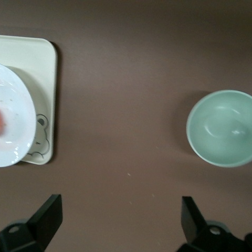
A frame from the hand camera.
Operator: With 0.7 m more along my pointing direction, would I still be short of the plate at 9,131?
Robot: no
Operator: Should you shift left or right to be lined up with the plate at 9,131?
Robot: left
